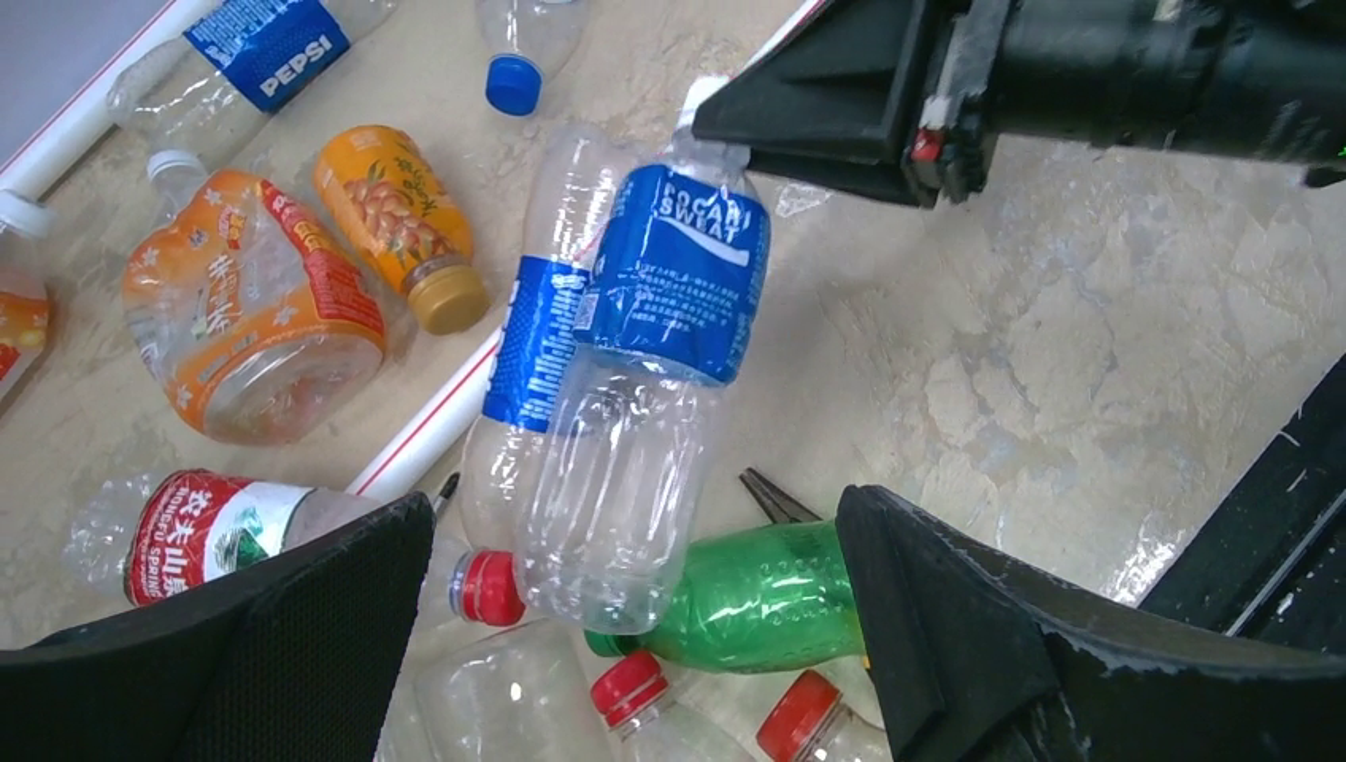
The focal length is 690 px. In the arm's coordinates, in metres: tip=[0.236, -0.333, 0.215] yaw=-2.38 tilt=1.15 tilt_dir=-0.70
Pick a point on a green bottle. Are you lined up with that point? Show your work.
Green bottle: pixel (759, 618)
Going straight down, the gripper lands at: (742, 546)
Offset right in the image: about 0.007 m
Offset up in the image: about -0.029 m
Image right, in the arm's axes = (cos(yaw), sin(yaw)) = (cos(-2.38), sin(-2.38)) = (-0.724, -0.690)
Image up, in the arm's axes = (-sin(yaw), cos(yaw)) = (0.690, -0.724)
Move = offset right * image right + offset up * image up = 0.007 * (-0.724, -0.690) + (-0.029) * (0.690, -0.724) = (-0.025, 0.016) m
New position = tip + move = (0.236, -0.333) + (-0.025, 0.016) = (0.211, -0.317) m
Length of the move = sqrt((-0.025)^2 + 0.016^2) = 0.030 m
Lined up (within 0.02 m)? 0.030 >= 0.02, so no
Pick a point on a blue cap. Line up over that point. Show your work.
Blue cap: pixel (511, 75)
Going straight down, the gripper lands at: (742, 546)
Offset right in the image: about -0.124 m
Offset up in the image: about 0.259 m
Image right, in the arm's axes = (cos(yaw), sin(yaw)) = (cos(-2.38), sin(-2.38)) = (-0.724, -0.690)
Image up, in the arm's axes = (-sin(yaw), cos(yaw)) = (0.690, -0.724)
Move = offset right * image right + offset up * image up = -0.124 * (-0.724, -0.690) + 0.259 * (0.690, -0.724) = (0.268, -0.102) m
New position = tip + move = (0.236, -0.333) + (0.268, -0.102) = (0.504, -0.435) m
Length of the move = sqrt(0.268^2 + (-0.102)^2) = 0.287 m
Lined up before the move (within 0.02 m)? 0.287 >= 0.02, so no
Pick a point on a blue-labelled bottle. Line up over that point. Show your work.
Blue-labelled bottle: pixel (665, 316)
Going straight down, the gripper lands at: (742, 546)
Offset right in the image: about -0.012 m
Offset up in the image: about 0.068 m
Image right, in the arm's axes = (cos(yaw), sin(yaw)) = (cos(-2.38), sin(-2.38)) = (-0.724, -0.690)
Image up, in the arm's axes = (-sin(yaw), cos(yaw)) = (0.690, -0.724)
Move = offset right * image right + offset up * image up = -0.012 * (-0.724, -0.690) + 0.068 * (0.690, -0.724) = (0.056, -0.041) m
New position = tip + move = (0.236, -0.333) + (0.056, -0.041) = (0.292, -0.374) m
Length of the move = sqrt(0.056^2 + (-0.041)^2) = 0.069 m
Lined up before the move (within 0.02 m)? 0.069 >= 0.02, so no
